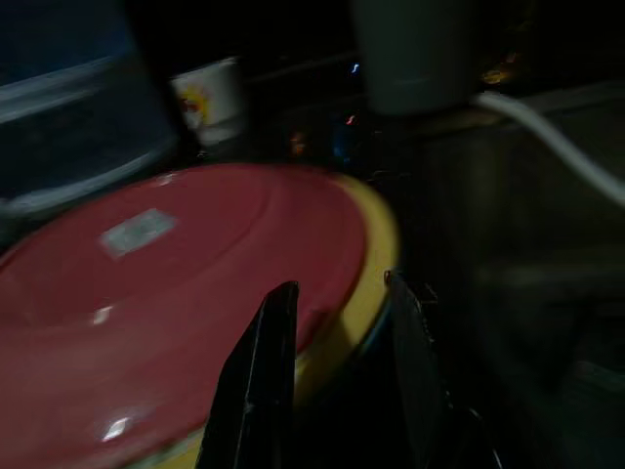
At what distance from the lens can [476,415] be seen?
6.4 centimetres

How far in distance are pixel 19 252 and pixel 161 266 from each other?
0.12m

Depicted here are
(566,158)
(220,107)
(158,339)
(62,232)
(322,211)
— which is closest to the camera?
(158,339)

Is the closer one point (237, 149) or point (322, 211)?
point (322, 211)

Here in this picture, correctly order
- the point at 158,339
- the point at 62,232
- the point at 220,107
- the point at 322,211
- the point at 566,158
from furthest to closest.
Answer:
1. the point at 220,107
2. the point at 566,158
3. the point at 62,232
4. the point at 322,211
5. the point at 158,339

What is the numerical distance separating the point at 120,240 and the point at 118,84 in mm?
271

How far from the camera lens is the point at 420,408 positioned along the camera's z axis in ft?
0.25

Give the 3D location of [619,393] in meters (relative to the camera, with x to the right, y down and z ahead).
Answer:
(0.259, 0.138, 0.329)

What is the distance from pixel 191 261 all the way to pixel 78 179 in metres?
0.33

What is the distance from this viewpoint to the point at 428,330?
80 millimetres

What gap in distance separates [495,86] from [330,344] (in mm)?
387

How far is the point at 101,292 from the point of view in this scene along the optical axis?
171 millimetres

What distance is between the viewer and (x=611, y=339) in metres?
0.37

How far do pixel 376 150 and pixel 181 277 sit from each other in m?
0.22

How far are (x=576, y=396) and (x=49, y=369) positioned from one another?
38.6cm

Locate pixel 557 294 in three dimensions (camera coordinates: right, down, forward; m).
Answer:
(0.267, 0.071, 0.425)

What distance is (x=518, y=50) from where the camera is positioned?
398mm

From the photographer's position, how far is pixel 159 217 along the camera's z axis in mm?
222

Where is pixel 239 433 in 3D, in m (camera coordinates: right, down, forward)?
(-0.011, 0.033, 0.063)

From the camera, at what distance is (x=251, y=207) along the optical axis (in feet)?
0.64

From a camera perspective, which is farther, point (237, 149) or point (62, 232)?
point (237, 149)

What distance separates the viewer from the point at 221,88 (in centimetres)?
45.4
